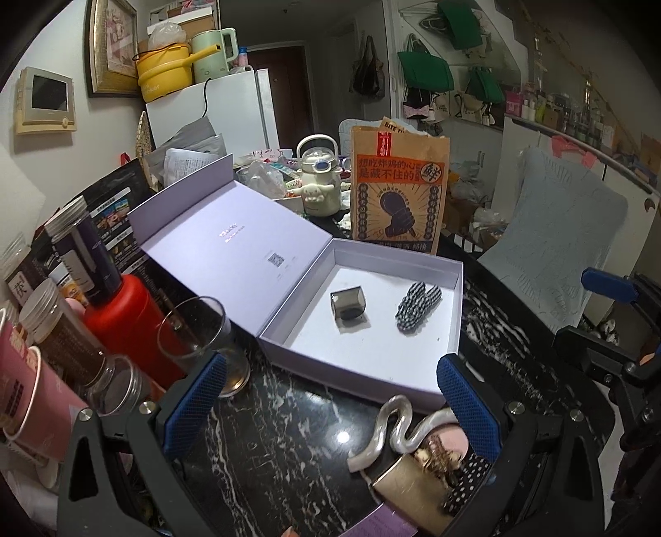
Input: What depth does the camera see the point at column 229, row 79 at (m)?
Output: Close to 0.698 m.
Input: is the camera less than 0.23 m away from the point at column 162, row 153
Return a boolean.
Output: False
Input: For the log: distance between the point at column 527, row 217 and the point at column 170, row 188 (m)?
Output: About 0.995 m.
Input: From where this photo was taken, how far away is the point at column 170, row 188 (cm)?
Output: That's 29.9 cm.
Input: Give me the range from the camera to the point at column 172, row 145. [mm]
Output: Looks like 461 mm.
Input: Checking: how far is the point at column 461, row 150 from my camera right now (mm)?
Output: Close to 1900 mm.
